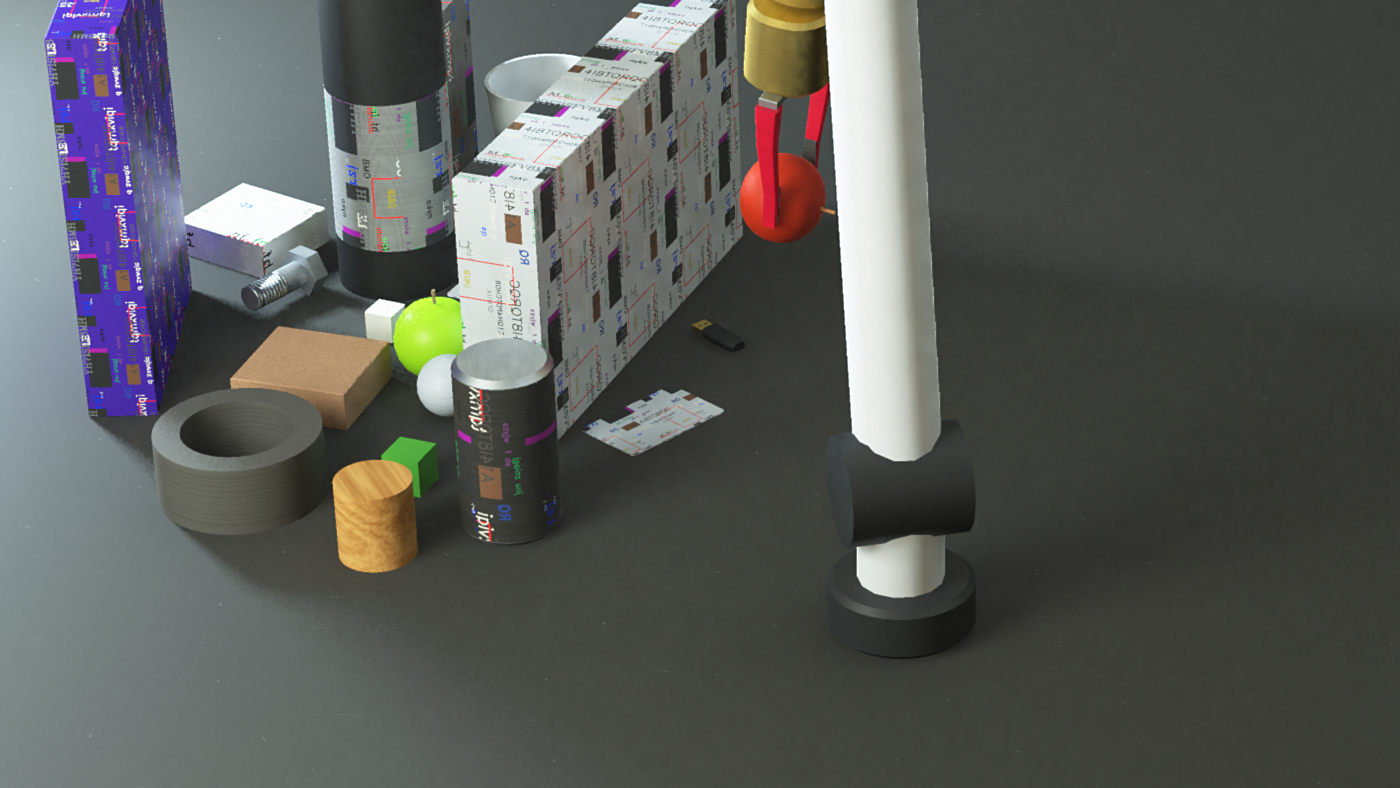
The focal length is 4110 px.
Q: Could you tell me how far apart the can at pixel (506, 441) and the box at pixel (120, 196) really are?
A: 0.3m
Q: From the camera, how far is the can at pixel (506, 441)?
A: 2.6m
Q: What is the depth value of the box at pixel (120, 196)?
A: 2.8m
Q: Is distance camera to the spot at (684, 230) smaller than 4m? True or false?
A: true
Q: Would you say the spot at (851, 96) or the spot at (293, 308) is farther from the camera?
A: the spot at (293, 308)
